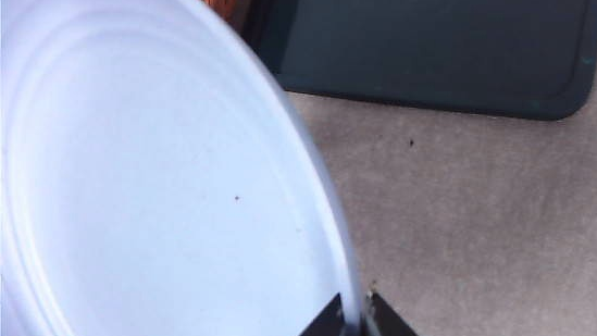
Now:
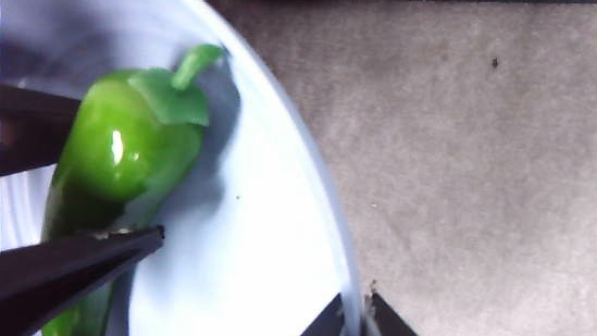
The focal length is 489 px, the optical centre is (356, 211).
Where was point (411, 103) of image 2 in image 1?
[357, 163]
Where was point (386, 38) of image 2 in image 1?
[343, 122]
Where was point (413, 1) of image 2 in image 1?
[363, 102]
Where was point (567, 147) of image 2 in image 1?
[453, 194]
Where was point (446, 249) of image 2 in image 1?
[373, 261]
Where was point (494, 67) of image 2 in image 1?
[411, 144]
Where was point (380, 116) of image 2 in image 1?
[334, 170]
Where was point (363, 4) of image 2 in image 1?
[330, 100]
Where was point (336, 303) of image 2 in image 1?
on the gripper
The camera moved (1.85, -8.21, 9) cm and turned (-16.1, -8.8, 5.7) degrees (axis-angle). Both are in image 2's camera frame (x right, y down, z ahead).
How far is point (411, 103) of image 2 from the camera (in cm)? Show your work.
Same point in image 1: (357, 163)
Lens distortion: small
Corrected for the turn = (357, 163) rotated by (16.1, 8.8, -5.7) degrees = (423, 11)
Disparity in y = 11 − 103 = -92 px
Pixels from centre = 11 − 211 = -200 px
Depth = (focal length × move down − pixels from centre × move ahead) / disparity = (489 × (-8.21) − (-200) × 9) / (-92) = (-4014.69 − (-1800)) / (-92) = -2214.69 / (-92) = 24.1 cm
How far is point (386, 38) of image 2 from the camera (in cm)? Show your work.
Same point in image 1: (343, 122)
Lens distortion: small
Corrected for the turn = (343, 122) rotated by (16.1, 8.8, -5.7) degrees = (404, -35)
Disparity in y = -35 − 38 = -73 px
Pixels from centre = -35 − 211 = -246 px
Depth = (focal length × move down − pixels from centre × move ahead) / disparity = (489 × (-8.21) − (-246) × 9) / (-73) = (-4014.69 − (-2214)) / (-73) = -1800.69 / (-73) = 24.7 cm
